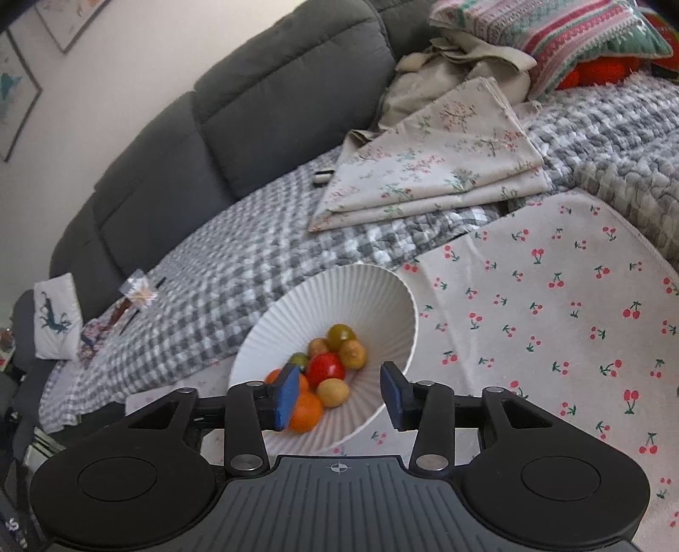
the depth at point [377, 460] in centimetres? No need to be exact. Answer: 6
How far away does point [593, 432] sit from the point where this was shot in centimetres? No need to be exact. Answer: 14
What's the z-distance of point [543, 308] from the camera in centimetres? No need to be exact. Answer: 23
